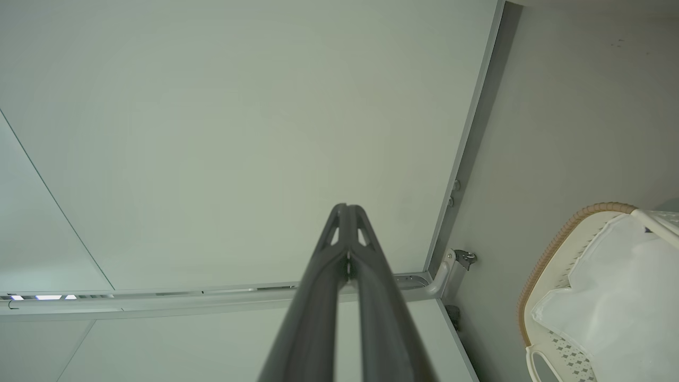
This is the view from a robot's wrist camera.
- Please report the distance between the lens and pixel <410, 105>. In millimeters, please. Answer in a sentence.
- Pixel <410, 105> has a depth from the camera of 670 millimeters.
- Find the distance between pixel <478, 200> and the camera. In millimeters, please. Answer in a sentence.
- The camera sees pixel <478, 200> at a depth of 781 millimeters.
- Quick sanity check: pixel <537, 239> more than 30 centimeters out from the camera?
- yes
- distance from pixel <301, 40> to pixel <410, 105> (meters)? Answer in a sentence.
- A straight line from pixel <301, 40> to pixel <410, 105> would be 0.307 meters long.
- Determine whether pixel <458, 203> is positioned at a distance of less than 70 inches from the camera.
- yes
